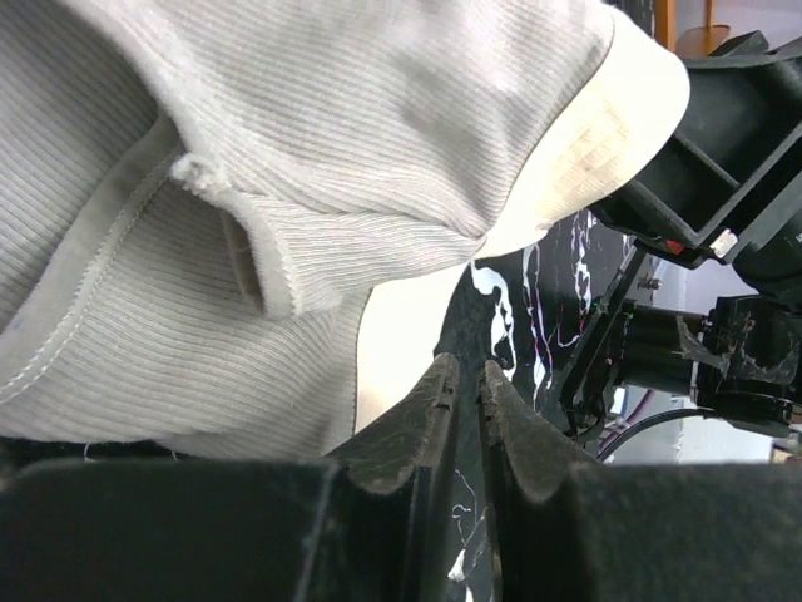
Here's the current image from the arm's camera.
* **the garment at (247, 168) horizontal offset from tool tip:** left by 1.6 inches
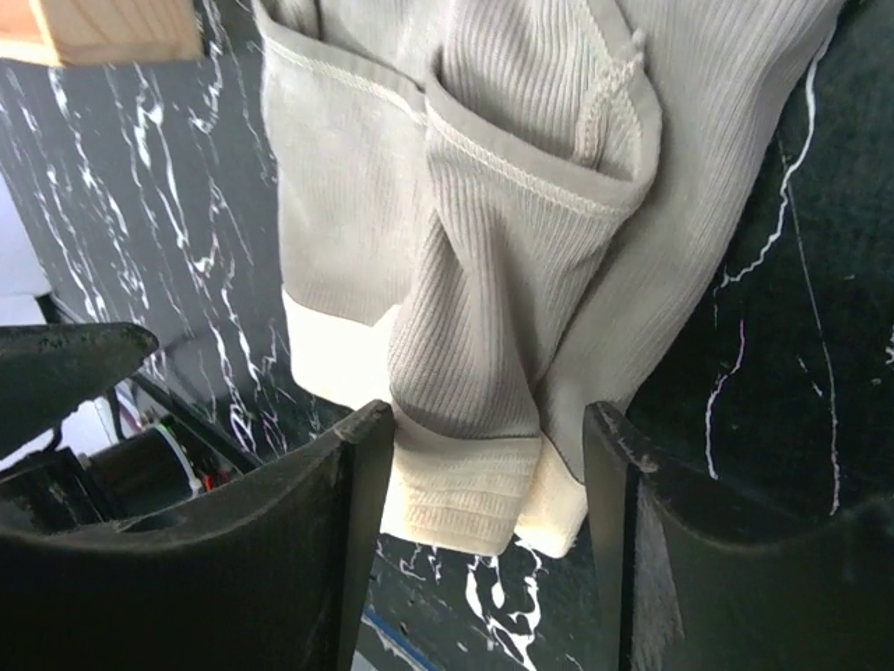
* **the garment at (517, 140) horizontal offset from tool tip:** right by 0.3 inches
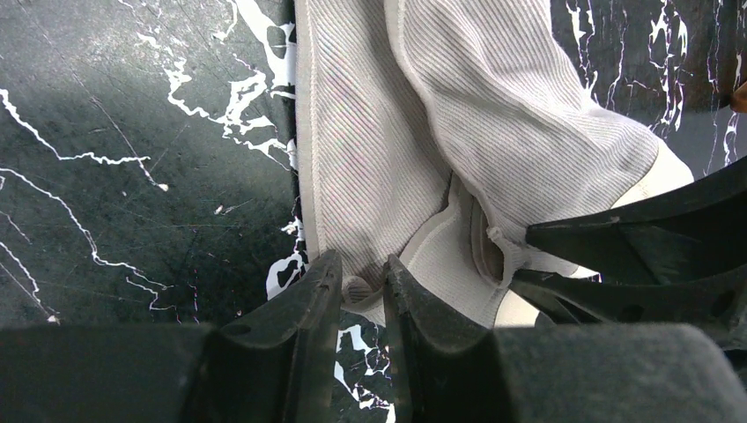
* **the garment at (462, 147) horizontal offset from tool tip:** right by 1.7 inches
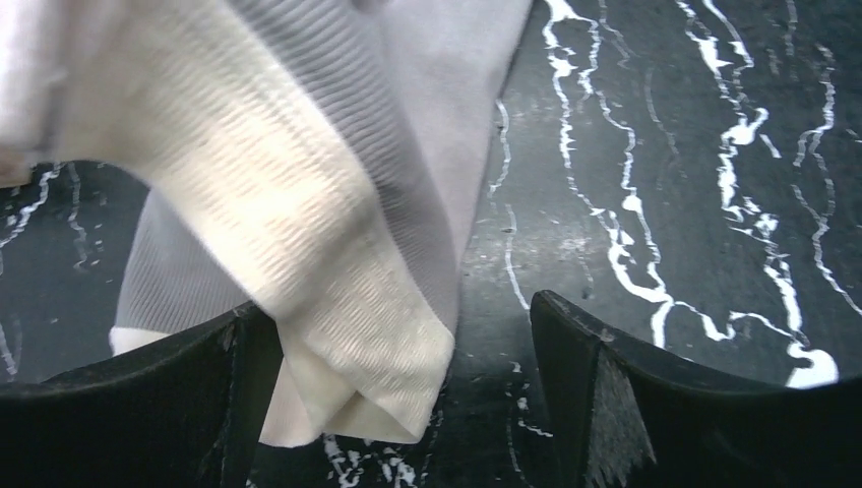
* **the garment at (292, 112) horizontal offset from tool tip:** left by 0.8 inches
